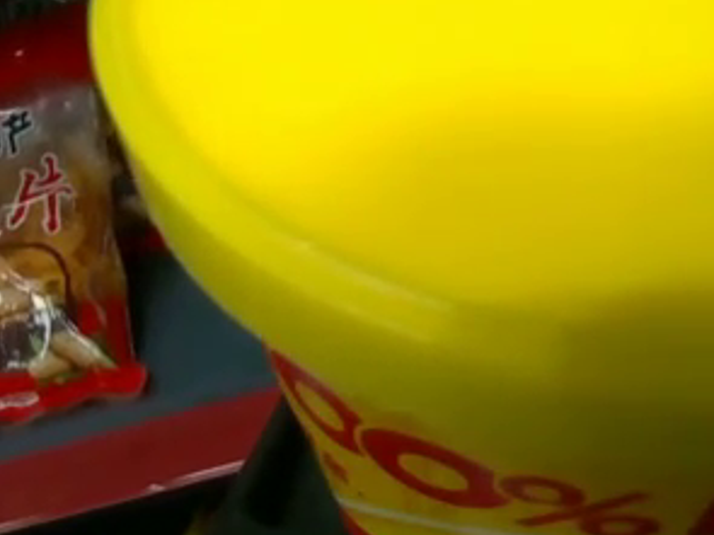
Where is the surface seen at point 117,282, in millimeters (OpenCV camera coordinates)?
(-140, 11, 507)

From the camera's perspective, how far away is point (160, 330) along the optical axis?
49.6cm

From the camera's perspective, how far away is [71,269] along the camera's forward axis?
488 mm

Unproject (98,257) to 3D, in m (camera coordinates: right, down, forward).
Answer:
(-0.151, -0.004, 0.505)

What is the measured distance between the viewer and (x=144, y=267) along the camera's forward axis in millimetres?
555

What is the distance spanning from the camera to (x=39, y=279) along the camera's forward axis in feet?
1.579

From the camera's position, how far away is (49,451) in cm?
45.9

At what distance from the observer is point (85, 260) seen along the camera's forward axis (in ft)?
1.633

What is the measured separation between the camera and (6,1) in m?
0.590

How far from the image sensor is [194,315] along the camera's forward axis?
49.6cm

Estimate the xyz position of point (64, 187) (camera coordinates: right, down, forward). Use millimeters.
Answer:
(-169, -45, 508)

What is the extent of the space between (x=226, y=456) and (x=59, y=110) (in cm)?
25.1

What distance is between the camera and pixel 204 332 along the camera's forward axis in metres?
0.479
